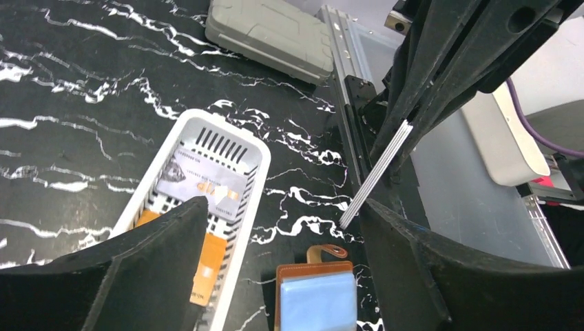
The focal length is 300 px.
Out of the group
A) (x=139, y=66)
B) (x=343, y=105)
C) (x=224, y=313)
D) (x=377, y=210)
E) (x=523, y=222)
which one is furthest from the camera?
(x=523, y=222)

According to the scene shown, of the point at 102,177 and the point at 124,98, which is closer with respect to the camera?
the point at 102,177

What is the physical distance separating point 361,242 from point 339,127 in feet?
0.622

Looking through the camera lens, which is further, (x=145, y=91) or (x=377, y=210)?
(x=145, y=91)

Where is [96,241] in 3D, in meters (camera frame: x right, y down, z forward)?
(-0.166, 0.063, 0.257)

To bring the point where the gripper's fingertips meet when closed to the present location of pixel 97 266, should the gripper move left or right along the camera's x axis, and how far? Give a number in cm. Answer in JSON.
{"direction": "left", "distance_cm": 3.9}

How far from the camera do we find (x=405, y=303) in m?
0.091

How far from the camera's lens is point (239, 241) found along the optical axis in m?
0.279

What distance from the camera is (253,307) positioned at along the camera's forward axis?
11.72 inches

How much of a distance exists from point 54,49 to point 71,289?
0.360 m

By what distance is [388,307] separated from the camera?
10.6 centimetres

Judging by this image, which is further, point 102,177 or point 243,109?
point 243,109

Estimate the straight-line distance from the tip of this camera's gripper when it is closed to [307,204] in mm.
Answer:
242

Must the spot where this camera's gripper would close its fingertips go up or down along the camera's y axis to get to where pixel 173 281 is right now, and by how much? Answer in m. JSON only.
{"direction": "down", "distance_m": 0.022}

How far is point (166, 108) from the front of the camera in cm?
34.6

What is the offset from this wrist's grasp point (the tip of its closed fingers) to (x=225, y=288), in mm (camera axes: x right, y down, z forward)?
(-50, 85, 104)

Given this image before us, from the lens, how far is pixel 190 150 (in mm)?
331

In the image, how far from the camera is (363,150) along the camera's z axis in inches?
19.11

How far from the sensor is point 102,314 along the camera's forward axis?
0.212 feet

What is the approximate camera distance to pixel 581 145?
1.568 m

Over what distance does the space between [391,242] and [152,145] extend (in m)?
0.286

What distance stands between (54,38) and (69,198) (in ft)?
0.603

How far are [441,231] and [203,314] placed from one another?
1.355ft

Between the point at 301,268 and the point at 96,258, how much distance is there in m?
0.261

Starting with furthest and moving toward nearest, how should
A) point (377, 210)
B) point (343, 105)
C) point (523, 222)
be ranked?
point (523, 222)
point (343, 105)
point (377, 210)

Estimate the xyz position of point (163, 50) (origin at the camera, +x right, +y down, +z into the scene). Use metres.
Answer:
(-0.158, -0.151, 0.380)

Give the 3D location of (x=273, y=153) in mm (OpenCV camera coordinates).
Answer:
(-17, -20, 397)
